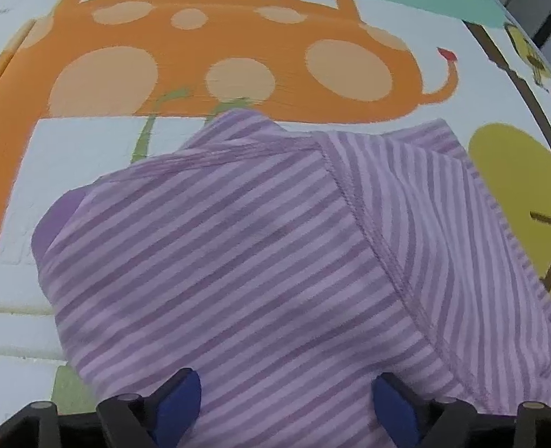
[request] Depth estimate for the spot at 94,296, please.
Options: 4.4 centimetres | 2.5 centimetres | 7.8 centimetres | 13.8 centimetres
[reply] 13.8 centimetres
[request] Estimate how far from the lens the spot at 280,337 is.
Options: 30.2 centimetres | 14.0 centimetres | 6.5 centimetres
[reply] 14.0 centimetres
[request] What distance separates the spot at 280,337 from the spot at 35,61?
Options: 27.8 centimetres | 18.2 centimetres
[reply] 27.8 centimetres
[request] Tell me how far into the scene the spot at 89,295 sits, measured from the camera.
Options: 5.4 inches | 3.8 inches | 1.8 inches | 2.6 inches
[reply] 5.4 inches
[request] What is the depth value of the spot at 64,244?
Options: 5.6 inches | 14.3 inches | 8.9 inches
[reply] 5.6 inches
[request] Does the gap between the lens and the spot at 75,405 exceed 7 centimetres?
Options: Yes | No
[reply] Yes
